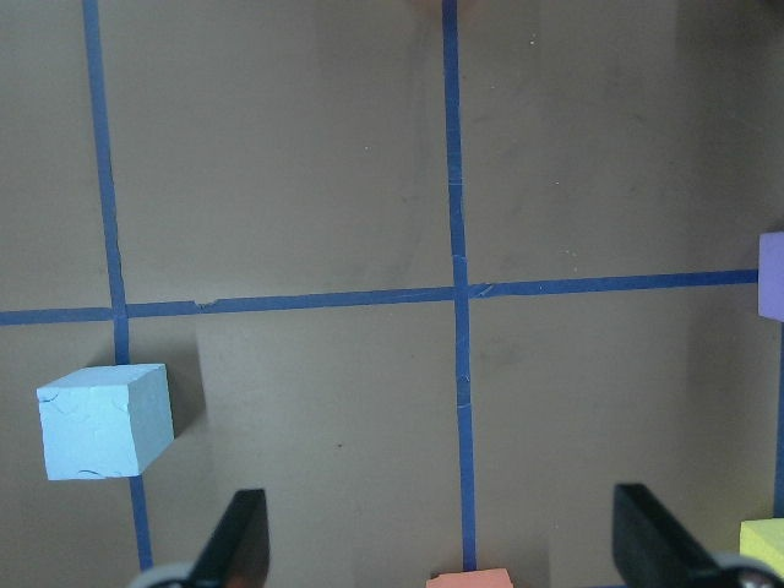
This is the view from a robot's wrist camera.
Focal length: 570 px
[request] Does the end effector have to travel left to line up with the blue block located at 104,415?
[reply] yes
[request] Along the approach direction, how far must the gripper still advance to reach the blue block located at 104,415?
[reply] 18.7 cm forward.
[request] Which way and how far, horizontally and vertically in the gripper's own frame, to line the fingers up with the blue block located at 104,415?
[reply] 19.1 cm left, 3.9 cm down.
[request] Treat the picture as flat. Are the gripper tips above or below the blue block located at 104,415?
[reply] Below.
